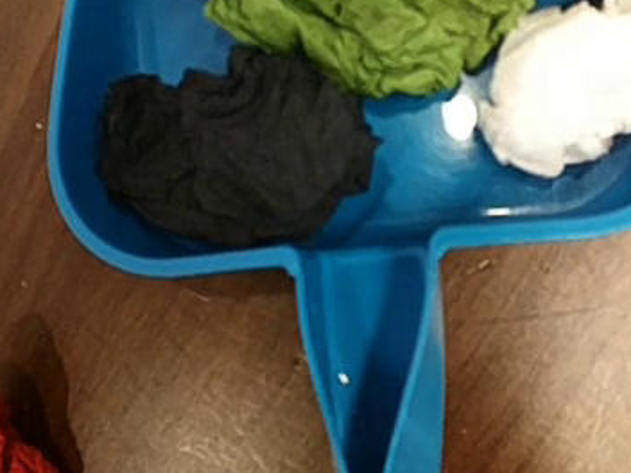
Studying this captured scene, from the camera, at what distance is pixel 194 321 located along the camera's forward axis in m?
0.121

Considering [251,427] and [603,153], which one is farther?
[251,427]

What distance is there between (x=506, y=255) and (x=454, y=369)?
0.079 feet

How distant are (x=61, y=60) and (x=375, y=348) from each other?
0.249 feet

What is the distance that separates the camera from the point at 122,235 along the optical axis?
10.0cm

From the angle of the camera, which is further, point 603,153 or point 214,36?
point 214,36

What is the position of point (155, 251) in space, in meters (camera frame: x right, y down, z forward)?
(-0.026, 0.003, 0.097)

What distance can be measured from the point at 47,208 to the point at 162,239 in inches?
1.64

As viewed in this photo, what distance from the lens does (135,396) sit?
4.87 inches

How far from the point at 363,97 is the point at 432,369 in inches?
1.81

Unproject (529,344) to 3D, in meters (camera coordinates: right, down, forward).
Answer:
(0.040, 0.021, 0.109)

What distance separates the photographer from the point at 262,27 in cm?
8.9

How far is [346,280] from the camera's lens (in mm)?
94

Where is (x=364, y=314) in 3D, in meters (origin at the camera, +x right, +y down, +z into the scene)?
(0.008, 0.012, 0.093)

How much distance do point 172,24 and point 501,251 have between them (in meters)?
0.080

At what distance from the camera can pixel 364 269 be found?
0.306 feet

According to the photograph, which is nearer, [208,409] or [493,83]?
[493,83]

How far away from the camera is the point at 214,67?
114 millimetres

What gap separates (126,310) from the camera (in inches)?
4.88

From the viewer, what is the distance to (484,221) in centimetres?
9.9

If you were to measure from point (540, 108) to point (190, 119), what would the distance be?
0.178ft
